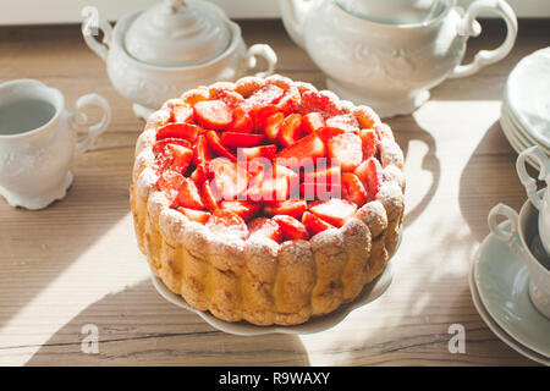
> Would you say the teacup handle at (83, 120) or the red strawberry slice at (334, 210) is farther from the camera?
The teacup handle
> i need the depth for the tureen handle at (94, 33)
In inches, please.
32.0 inches
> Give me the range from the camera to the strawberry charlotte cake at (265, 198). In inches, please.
23.8 inches
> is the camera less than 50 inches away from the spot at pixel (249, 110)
Yes
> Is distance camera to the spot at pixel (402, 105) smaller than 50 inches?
Yes
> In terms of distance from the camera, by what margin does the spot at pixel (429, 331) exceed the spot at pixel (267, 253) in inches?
3.4 inches
